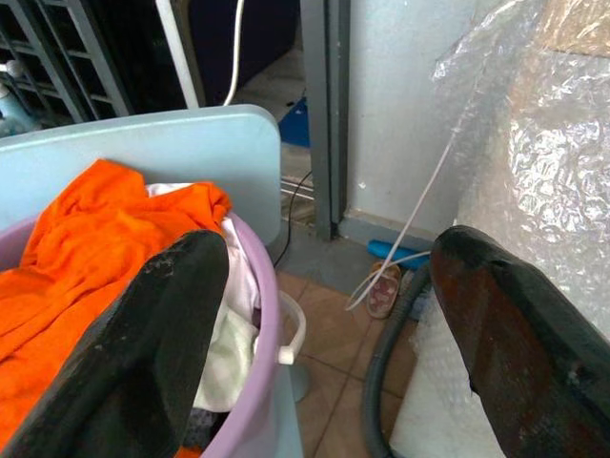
I need to know: is the purple basket located at (253, 383) over 400 mm from the camera? True or false?
false
What's the range from the camera to the surface at (582, 335)?
60 mm
depth of the surface at (339, 205) relative to the surface at (538, 164), how much more
786 mm
Give me the difference in range between the surface at (19, 40) and the surface at (238, 121), the first being farther.
696 mm
If you measured straight from the purple basket located at (253, 383) to the surface at (339, 205) with a ruler, what would you get?
753 mm
